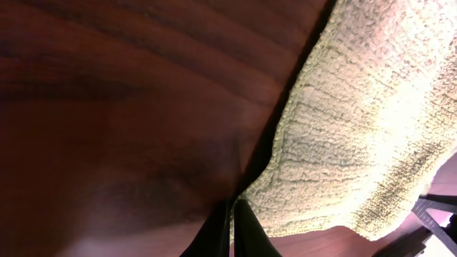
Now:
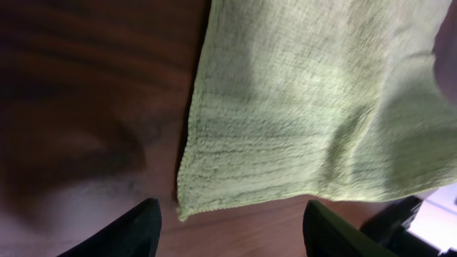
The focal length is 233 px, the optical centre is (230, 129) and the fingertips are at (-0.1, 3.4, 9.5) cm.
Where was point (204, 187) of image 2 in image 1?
[264, 217]
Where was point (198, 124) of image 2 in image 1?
[284, 144]
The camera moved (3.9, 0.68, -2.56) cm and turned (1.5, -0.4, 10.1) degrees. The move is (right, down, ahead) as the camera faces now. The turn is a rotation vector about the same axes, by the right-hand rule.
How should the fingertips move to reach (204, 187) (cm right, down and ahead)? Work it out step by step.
Match in image 1: (264, 217)
Lens distortion: small
With the camera's turn undone = (264, 217) rotated by (-1.5, 0.4, -10.1) degrees = (282, 217)
Shift in x = 282 − 204 = 78 px
Pixels from centre = 282 − 230 = 52 px
Depth = (focal length × move right − pixels from centre × move ahead) / shift = (233 × 3.9 − 52 × (-2.56)) / 78 = (908.7 − (-133.12)) / 78 = 1041.82 / 78 = 13.4 cm
Right of the camera = (x − centre x) × depth / focal length = (204 − 230) × 13.4 / 233 = -1.5 cm
Down from the camera = (y − centre y) × depth / focal length = (187 − 129) × 13.4 / 233 = 3.3 cm
Offset = (right, down, depth) − fingertips = (-1.5, 3.3, 13.4) − (-0.1, 3.4, 9.5) = (-1.4, -0.1, 3.9) cm
If I closed now, would that point be between the fingertips? no
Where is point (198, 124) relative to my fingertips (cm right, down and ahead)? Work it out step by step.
Match in image 1: (284, 144)
Lens distortion: small
With the camera's turn undone = (284, 144) rotated by (-1.5, 0.4, -10.1) degrees = (288, 140)
Shift in x = 288 − 198 = 90 px
Pixels from centre = 288 − 230 = 58 px
Depth = (focal length × move right − pixels from centre × move ahead) / shift = (233 × 3.9 − 58 × (-2.56)) / 90 = (908.7 − (-148.48)) / 90 = 1057.18 / 90 = 11.7 cm
Right of the camera = (x − centre x) × depth / focal length = (198 − 230) × 11.7 / 233 = -1.6 cm
Down from the camera = (y − centre y) × depth / focal length = (124 − 129) × 11.7 / 233 = -0.3 cm
Offset = (right, down, depth) − fingertips = (-1.6, -0.3, 11.7) − (-0.1, 3.4, 9.5) = (-1.5, -3.7, 2.2) cm
If I closed now, would that point be between the fingertips? no
